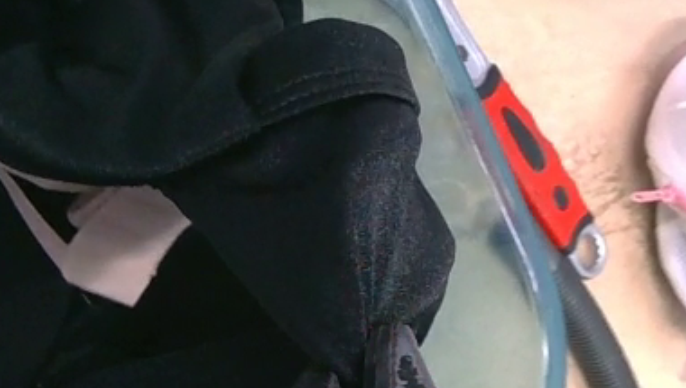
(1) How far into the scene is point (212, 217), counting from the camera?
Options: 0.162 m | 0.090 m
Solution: 0.162 m
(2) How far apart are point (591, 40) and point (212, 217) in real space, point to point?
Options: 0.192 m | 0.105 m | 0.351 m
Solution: 0.351 m
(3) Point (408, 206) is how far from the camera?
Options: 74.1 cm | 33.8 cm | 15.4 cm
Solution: 15.4 cm
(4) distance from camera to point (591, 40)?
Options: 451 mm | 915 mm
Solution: 451 mm
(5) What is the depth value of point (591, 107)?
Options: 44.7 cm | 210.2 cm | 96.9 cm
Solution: 44.7 cm
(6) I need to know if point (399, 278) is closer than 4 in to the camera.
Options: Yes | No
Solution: No
